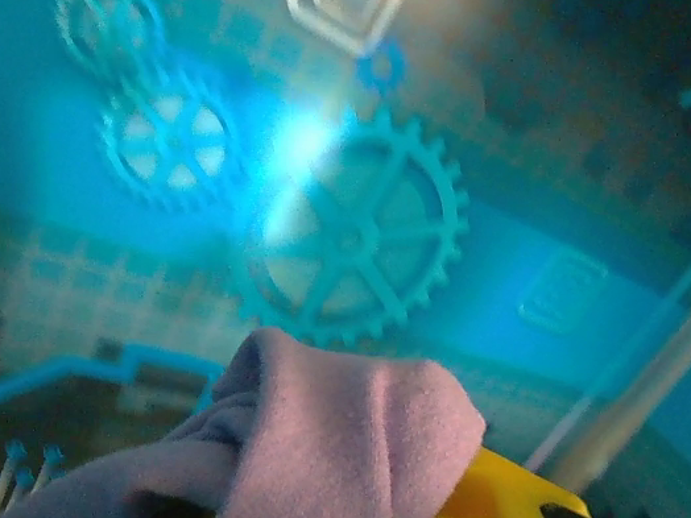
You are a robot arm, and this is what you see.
<question>How far back from the lens is pixel <390, 398>? Tell me briefly.</question>
<answer>Roughly 75 millimeters from the viewpoint.</answer>
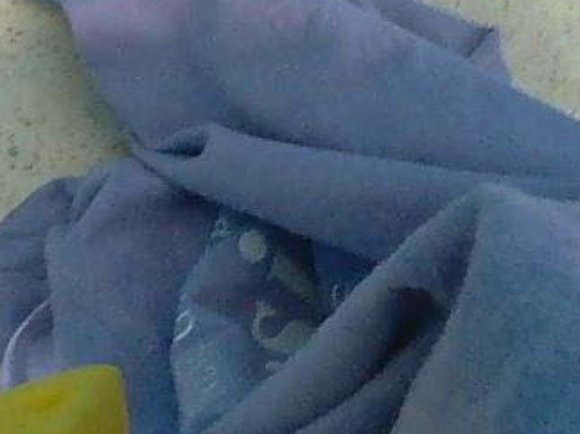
<question>How far back from the lens is pixel <442, 72>? Tell me briefly.</question>
<answer>Roughly 251 millimeters from the viewpoint.</answer>
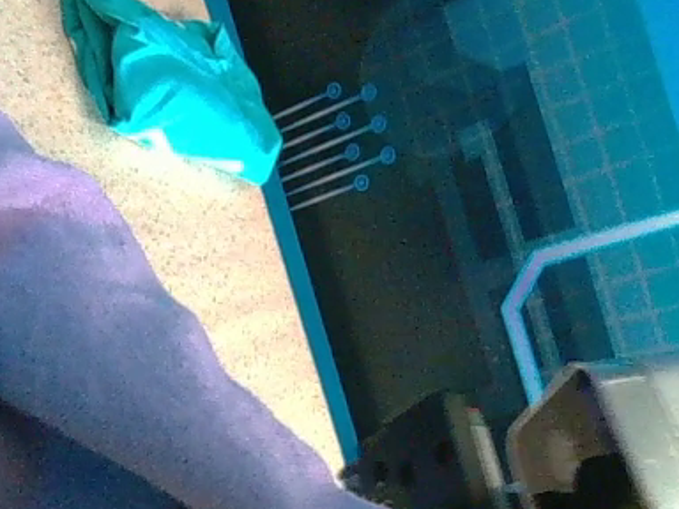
<question>How far back from the lens is pixel <255, 59>? Tell me briefly.</question>
<answer>Roughly 835 millimeters from the viewpoint.</answer>
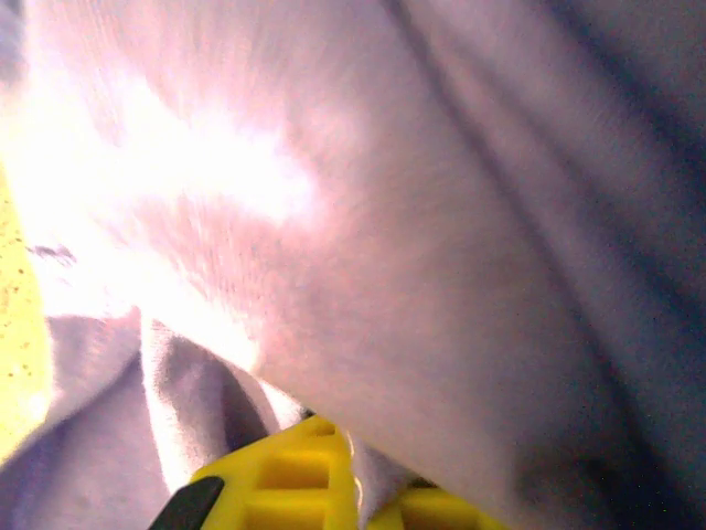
<question>How far back from the lens is pixel <329, 491>? Tell me briefly.</question>
<answer>Roughly 60 millimeters from the viewpoint.</answer>
